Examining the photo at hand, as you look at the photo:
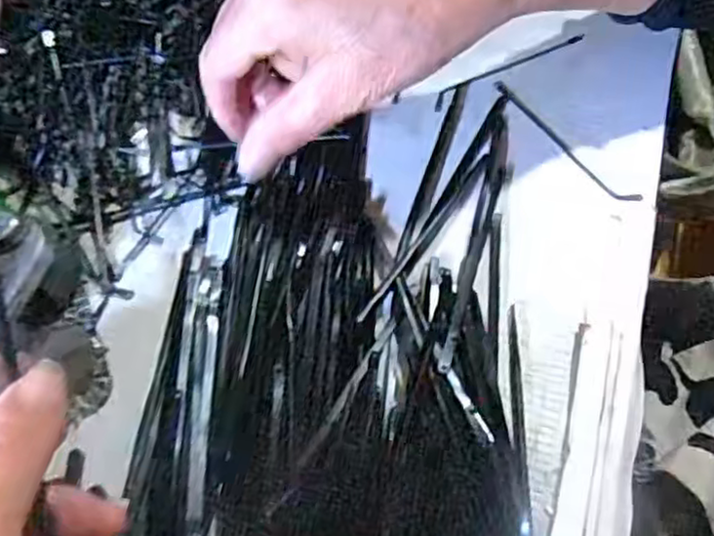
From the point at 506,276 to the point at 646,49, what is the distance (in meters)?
0.148

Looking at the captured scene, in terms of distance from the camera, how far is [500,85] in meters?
0.315

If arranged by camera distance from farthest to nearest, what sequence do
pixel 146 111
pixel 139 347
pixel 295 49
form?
pixel 146 111, pixel 139 347, pixel 295 49

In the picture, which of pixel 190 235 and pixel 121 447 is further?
pixel 190 235

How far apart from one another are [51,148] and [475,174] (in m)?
0.182

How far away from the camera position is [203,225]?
289mm

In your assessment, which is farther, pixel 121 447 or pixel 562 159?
pixel 562 159

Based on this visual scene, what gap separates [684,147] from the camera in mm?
660

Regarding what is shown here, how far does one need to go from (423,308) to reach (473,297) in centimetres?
2.0

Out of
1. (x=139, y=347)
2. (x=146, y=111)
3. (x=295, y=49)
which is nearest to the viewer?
(x=295, y=49)

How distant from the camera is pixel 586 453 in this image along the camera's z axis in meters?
0.240

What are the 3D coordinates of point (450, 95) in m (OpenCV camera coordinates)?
(0.044, -0.081, 0.314)

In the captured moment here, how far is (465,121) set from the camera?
30.8 cm

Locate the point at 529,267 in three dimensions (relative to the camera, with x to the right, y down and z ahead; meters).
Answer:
(0.069, -0.001, 0.272)

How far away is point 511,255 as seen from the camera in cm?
27.5

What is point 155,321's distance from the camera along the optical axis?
0.274 metres

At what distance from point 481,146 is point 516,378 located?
0.347ft

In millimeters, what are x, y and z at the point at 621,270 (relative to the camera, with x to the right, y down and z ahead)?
(107, 1, 268)

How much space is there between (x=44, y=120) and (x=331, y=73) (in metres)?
0.141

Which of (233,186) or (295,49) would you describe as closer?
(295,49)

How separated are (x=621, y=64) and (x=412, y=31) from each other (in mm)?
143

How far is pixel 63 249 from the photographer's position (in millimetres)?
286

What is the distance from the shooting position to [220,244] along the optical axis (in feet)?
0.928
